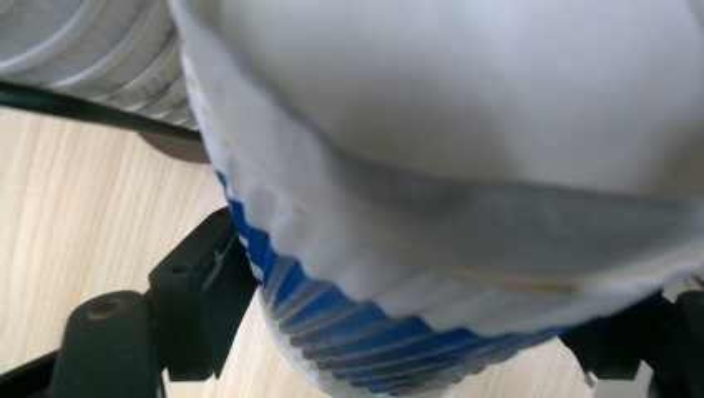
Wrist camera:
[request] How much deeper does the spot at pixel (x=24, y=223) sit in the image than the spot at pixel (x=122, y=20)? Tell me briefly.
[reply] Just about 13.1 centimeters.
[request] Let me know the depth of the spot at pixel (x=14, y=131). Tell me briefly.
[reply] Roughly 22.1 centimeters from the viewpoint.
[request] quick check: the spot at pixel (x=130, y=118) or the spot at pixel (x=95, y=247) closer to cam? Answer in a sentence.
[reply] The spot at pixel (x=130, y=118) is the nearer one.
